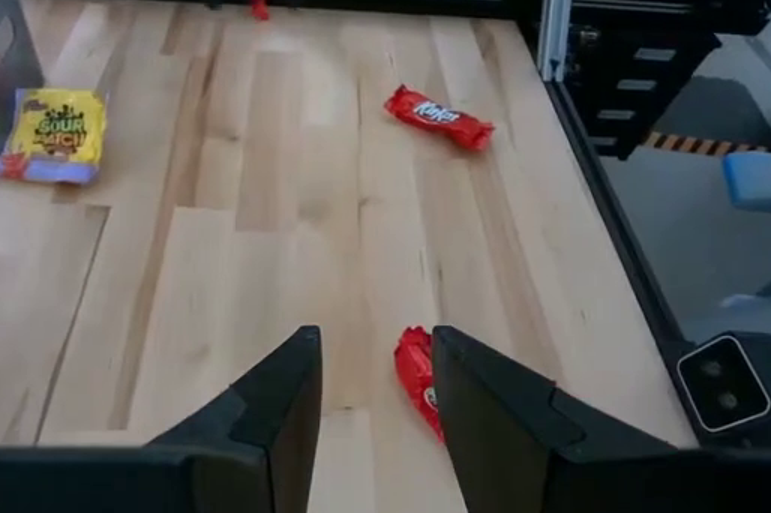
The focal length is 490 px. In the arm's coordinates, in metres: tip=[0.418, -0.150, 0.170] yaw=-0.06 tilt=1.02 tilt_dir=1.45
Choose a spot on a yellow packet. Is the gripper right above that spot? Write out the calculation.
Yellow packet: at (53, 135)
Where the gripper would land: (321, 506)
Offset right in the picture ≈ -0.205 m
Offset up in the picture ≈ 0.239 m
Picture right, in the arm's axes = (cos(yaw), sin(yaw)) = (cos(-0.06), sin(-0.06)) = (0.998, -0.060)
Picture up, in the arm's axes = (-sin(yaw), cos(yaw)) = (0.060, 0.998)
Move = offset right × picture right + offset up × picture up = -0.205 × (0.998, -0.060) + 0.239 × (0.060, 0.998) = (-0.190, 0.251) m
Goal = tip + move = (0.418, -0.150) + (-0.190, 0.251) = (0.228, 0.101) m
Length of the move = √((-0.190)² + 0.251²) = 0.315 m
Lined up (within 0.02 m)? 0.315 ≥ 0.02, so no
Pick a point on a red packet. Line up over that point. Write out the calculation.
Red packet: at (419, 380)
Where the gripper would land: (321, 506)
Offset right in the picture ≈ 0.050 m
Offset up in the picture ≈ 0.059 m
Picture right, in the arm's axes = (cos(yaw), sin(yaw)) = (cos(-0.06), sin(-0.06)) = (0.998, -0.060)
Picture up, in the arm's axes = (-sin(yaw), cos(yaw)) = (0.060, 0.998)
Move = offset right × picture right + offset up × picture up = 0.050 × (0.998, -0.060) + 0.059 × (0.060, 0.998) = (0.053, 0.056) m
Goal = tip + move = (0.418, -0.150) + (0.053, 0.056) = (0.471, -0.094) m
Length of the move = √(0.053² + 0.056²) = 0.077 m
Lined up before moving (within 0.02 m)? 0.077 ≥ 0.02, so no
